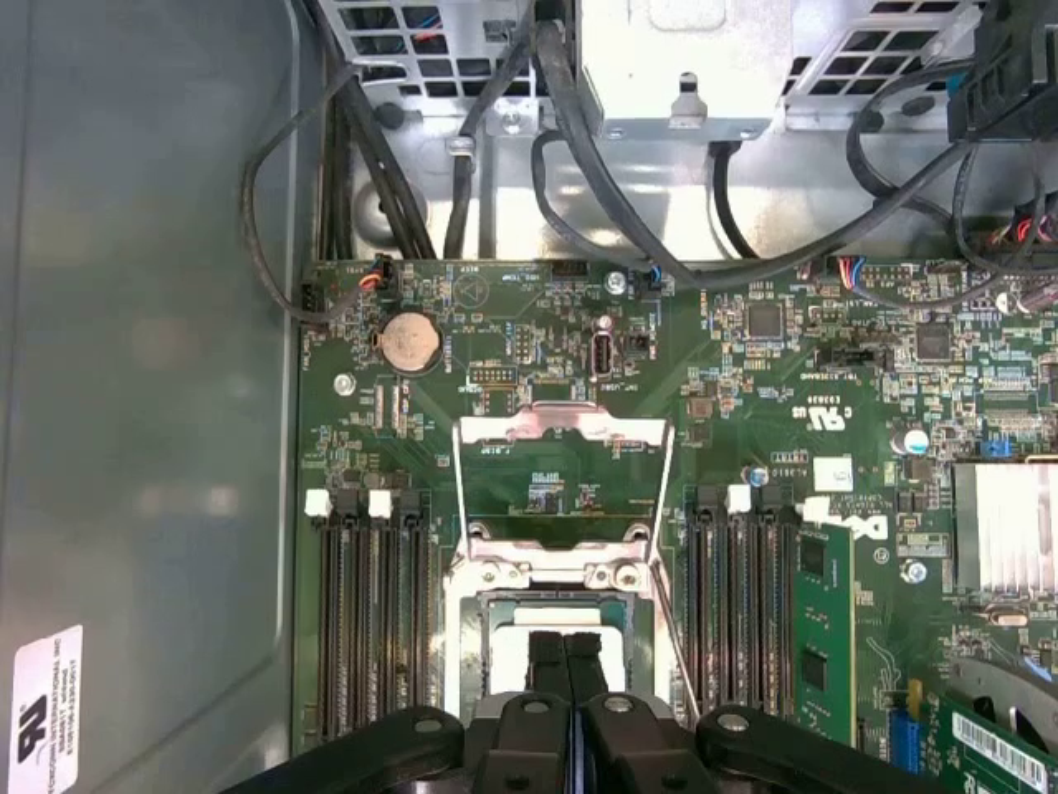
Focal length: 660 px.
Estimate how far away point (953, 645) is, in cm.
21.8
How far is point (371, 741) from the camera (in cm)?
10.3
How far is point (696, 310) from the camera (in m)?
0.228
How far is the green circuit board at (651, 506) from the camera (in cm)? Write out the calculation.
Physical span ~ 21.0 cm
Edges: (329, 502), (954, 511)
Span in pixels = sqrt((954 - 329)**2 + (511 - 502)**2) = 625 px
Depth = focal length * physical span / span in pixels = 660 * 21.0 / 625 = 22.2 cm
